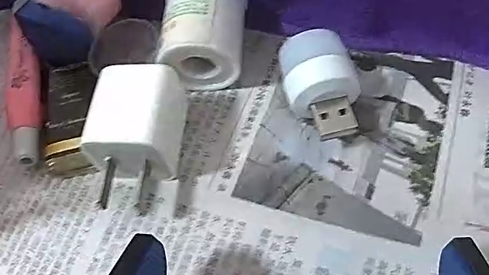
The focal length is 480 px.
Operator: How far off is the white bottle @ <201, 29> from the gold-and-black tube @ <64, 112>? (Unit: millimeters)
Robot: 58 millimeters or so.
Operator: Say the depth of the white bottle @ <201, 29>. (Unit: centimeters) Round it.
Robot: 15 centimeters from the camera.
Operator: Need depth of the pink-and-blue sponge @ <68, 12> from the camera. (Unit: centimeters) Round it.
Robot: That's 15 centimeters.
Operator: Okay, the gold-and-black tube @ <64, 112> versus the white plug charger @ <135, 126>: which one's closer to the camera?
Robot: Pretty sure it's the white plug charger.
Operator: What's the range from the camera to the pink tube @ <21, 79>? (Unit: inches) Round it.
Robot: The camera is 6 inches from the pink tube @ <21, 79>.
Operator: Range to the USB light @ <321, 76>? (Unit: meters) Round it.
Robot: Roughly 0.15 meters.
